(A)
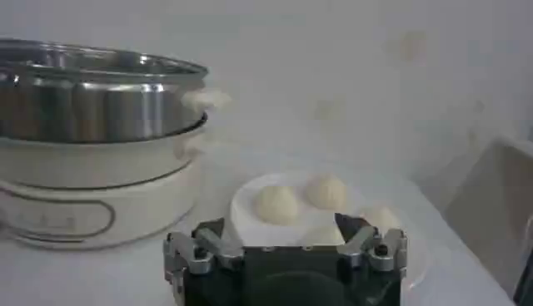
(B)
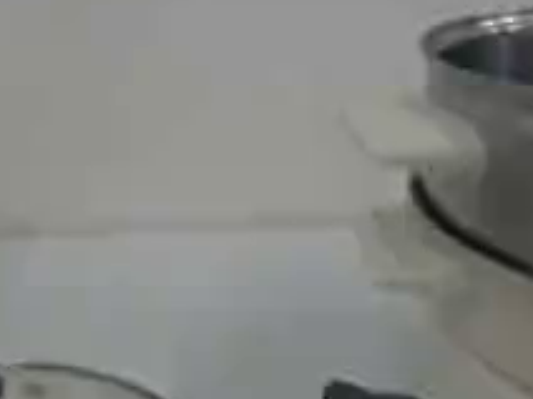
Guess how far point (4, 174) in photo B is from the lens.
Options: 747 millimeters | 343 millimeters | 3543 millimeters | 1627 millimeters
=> 747 millimeters
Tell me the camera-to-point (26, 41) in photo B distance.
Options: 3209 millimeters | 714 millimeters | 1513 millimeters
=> 714 millimeters
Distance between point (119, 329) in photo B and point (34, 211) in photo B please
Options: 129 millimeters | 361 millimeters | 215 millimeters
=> 215 millimeters
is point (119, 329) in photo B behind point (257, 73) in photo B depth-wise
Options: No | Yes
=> No
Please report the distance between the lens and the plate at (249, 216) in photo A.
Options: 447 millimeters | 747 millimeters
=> 447 millimeters
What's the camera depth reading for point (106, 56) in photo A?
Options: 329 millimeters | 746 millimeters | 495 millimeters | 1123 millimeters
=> 495 millimeters
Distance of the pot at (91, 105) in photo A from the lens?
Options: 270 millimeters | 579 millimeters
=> 270 millimeters
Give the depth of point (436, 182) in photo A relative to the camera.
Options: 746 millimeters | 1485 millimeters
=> 746 millimeters
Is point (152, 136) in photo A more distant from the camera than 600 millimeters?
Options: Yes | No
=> No
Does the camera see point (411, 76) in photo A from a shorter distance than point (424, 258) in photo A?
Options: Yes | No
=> No
